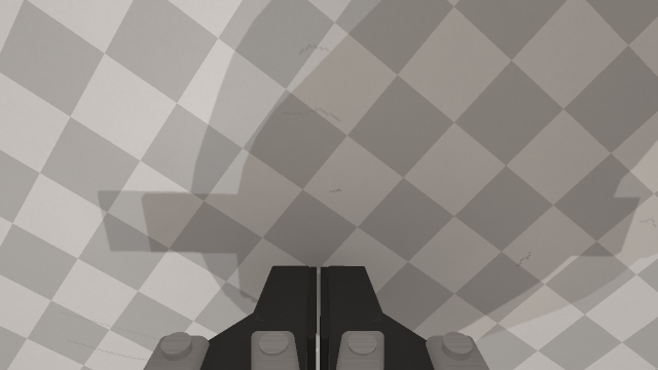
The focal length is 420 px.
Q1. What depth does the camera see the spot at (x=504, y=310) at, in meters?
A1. approximately 0.104 m

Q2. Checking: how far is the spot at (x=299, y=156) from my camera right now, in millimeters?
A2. approximately 87 mm

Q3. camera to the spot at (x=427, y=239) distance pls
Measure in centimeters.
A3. approximately 9.6 cm

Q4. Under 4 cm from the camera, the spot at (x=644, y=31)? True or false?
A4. false

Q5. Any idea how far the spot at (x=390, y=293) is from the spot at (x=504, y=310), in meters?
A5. approximately 0.029 m

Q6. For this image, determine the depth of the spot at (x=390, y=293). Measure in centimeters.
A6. approximately 10.2 cm

